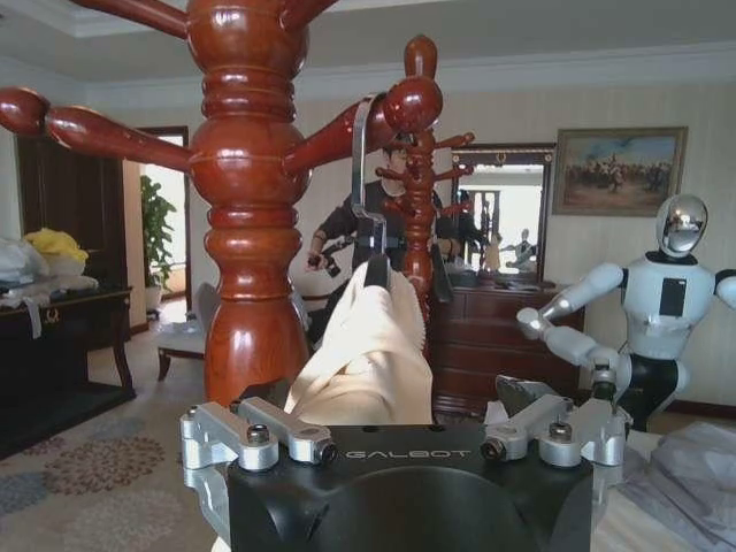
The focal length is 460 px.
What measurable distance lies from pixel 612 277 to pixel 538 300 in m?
1.250

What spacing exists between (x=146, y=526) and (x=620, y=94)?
12.406 ft

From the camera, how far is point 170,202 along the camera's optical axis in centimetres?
508.4

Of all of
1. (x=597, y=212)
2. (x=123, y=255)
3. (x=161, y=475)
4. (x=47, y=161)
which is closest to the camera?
(x=161, y=475)

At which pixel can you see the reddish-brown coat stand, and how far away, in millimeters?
[247,207], 322 millimeters

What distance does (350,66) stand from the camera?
3.536 m

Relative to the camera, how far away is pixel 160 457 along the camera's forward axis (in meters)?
2.469

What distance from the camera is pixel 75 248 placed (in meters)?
2.776

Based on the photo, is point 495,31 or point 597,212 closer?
point 495,31

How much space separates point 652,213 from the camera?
3153mm

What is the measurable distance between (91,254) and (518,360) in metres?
3.862

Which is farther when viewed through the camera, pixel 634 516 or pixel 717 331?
pixel 717 331

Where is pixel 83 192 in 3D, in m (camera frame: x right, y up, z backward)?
(-2.613, 0.816, -4.080)

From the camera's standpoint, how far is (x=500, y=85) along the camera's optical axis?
3336 millimetres

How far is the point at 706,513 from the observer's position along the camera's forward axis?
105.0cm

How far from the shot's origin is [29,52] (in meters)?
3.399

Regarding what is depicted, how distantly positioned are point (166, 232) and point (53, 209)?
160.0 cm

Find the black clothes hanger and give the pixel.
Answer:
(376, 273)

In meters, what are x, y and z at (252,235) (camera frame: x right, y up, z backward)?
(-0.084, 0.034, -0.324)
